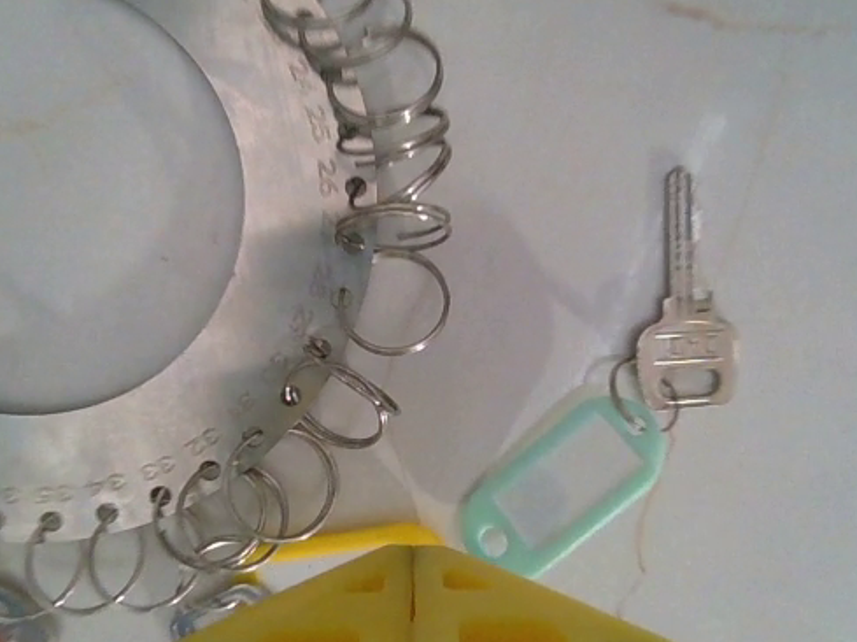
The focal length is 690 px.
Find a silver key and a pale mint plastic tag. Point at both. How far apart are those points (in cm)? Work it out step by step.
Silver key: at (689, 351), depth ≈ 15.2 cm
Pale mint plastic tag: at (521, 527), depth ≈ 15.3 cm
Difference across the image ≈ 5.4 cm
Depth difference = 15.3 - 15.2 = 0.1 cm
Total distance = √(difference across the image² + depth difference²) = √(5.4² + 0.1²) = 5.4 cm
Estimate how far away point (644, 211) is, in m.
0.150
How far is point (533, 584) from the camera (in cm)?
7.8
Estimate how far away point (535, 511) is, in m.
0.152
